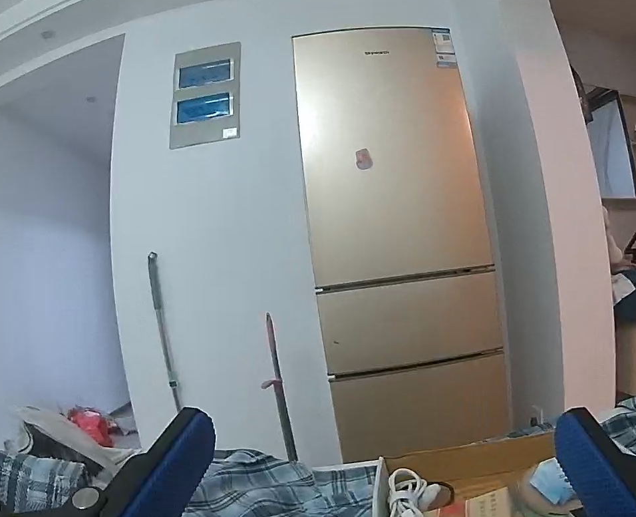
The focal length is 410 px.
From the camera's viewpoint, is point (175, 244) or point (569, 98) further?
point (175, 244)

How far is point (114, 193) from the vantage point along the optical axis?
5.673ft

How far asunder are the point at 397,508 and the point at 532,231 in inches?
51.42

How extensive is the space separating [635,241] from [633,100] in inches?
34.29

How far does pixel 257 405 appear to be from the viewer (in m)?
1.636

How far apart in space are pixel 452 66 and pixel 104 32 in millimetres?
1898

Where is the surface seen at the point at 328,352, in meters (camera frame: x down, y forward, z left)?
(0.263, 1.133, -0.028)

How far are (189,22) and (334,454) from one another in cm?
218.1

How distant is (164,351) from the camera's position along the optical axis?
5.449 ft

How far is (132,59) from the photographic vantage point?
1.782 metres

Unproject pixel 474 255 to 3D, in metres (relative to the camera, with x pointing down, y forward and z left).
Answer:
(-0.014, 1.130, -0.453)

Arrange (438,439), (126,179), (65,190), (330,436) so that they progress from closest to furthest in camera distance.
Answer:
(438,439)
(330,436)
(126,179)
(65,190)

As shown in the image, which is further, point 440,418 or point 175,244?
point 175,244

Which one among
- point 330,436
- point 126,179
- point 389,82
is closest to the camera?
point 389,82

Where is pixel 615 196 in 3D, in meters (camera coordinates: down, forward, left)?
(-0.337, 1.594, -1.422)

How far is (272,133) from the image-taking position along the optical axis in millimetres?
1719

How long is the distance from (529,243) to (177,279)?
1430 mm

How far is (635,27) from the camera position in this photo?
158.4 centimetres

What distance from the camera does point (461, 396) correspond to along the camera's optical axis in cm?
109.2

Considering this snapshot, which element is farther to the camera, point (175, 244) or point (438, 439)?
point (175, 244)

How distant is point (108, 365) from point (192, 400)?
2.156 metres

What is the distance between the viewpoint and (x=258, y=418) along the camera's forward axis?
64.23 inches

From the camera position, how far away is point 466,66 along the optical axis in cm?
172.6
